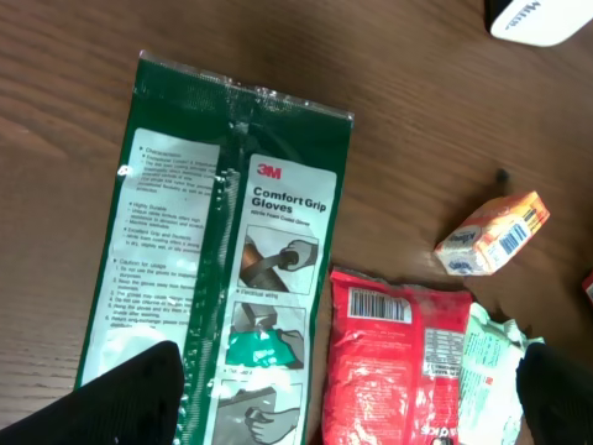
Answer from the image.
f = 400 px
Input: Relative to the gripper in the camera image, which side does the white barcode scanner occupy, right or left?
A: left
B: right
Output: B: right
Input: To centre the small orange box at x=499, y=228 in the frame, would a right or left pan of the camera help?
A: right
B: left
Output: A: right
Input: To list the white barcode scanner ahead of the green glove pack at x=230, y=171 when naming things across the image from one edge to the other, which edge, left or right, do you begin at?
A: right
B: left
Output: A: right
